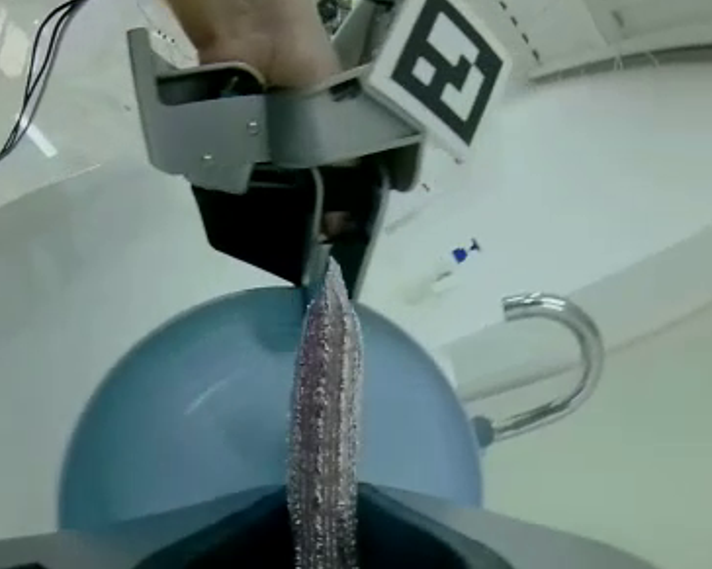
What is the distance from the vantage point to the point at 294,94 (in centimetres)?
9.7

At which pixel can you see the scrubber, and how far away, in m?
(323, 481), 0.075 m

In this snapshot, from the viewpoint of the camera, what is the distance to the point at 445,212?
1.198m

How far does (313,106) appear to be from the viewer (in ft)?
0.323

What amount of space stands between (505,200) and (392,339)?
3.005 feet

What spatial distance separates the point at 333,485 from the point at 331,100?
0.128 metres

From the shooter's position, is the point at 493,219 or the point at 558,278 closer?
the point at 558,278

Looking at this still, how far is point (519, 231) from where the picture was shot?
2.399ft

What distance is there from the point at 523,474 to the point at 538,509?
0.067 m

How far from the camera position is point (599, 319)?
18.61 inches

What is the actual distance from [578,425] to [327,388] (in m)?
0.542

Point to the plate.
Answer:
(202,423)

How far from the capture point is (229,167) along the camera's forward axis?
11.7cm

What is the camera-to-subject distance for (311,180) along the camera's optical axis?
5.12 inches

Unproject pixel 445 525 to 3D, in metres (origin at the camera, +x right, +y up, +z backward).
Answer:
(0.024, -0.061, -0.060)

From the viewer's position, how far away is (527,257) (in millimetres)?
629

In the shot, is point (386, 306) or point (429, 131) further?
point (386, 306)

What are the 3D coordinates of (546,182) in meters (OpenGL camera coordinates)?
(0.598, 0.335, -0.859)

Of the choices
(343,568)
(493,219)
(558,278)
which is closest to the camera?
(343,568)
